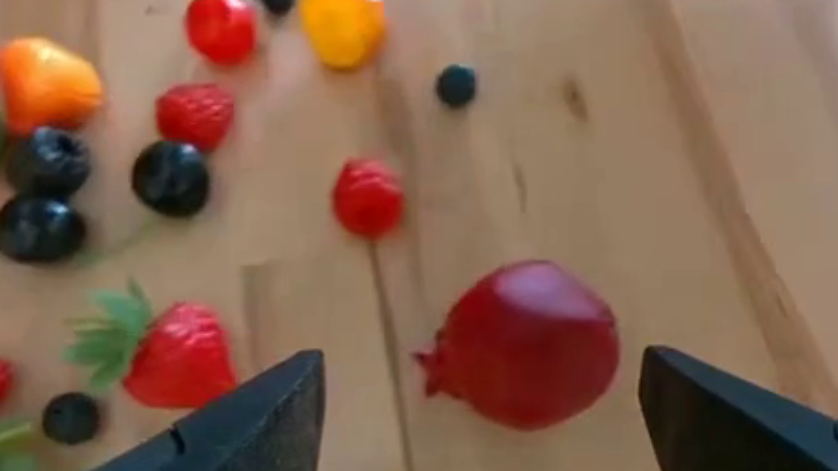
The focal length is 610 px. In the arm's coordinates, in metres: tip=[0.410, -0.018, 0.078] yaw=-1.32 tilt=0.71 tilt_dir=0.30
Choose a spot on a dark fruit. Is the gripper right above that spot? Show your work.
Dark fruit: pixel (170, 176)
Spot straight below the gripper: (487, 434)
Offset right in the picture ~ -0.099 m
Offset up in the picture ~ 0.079 m
Picture right, in the arm's axes = (cos(yaw), sin(yaw)) = (cos(-1.32), sin(-1.32)) = (0.248, -0.969)
Picture up, in the arm's axes = (-sin(yaw), cos(yaw)) = (0.969, 0.248)
Move = offset right * picture right + offset up * picture up = -0.099 * (0.248, -0.969) + 0.079 * (0.969, 0.248) = (0.052, 0.116) m
Target = tip + move = (0.410, -0.018) + (0.052, 0.116) = (0.462, 0.098) m
Distance to move = sqrt(0.052**2 + 0.116**2) = 0.127 m
Lined up (within 0.02 m)? 0.127 >= 0.02, so no
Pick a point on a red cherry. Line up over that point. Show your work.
Red cherry: pixel (221, 17)
Spot straight below the gripper: (487, 434)
Offset right in the picture ~ -0.091 m
Offset up in the picture ~ 0.141 m
Picture right, in the arm's axes = (cos(yaw), sin(yaw)) = (cos(-1.32), sin(-1.32)) = (0.248, -0.969)
Picture up, in the arm's axes = (-sin(yaw), cos(yaw)) = (0.969, 0.248)
Move = offset right * picture right + offset up * picture up = -0.091 * (0.248, -0.969) + 0.141 * (0.969, 0.248) = (0.114, 0.123) m
Target = tip + move = (0.410, -0.018) + (0.114, 0.123) = (0.524, 0.105) m
Distance to move = sqrt(0.114**2 + 0.123**2) = 0.168 m
Lined up already (within 0.02 m)? 0.168 >= 0.02, so no
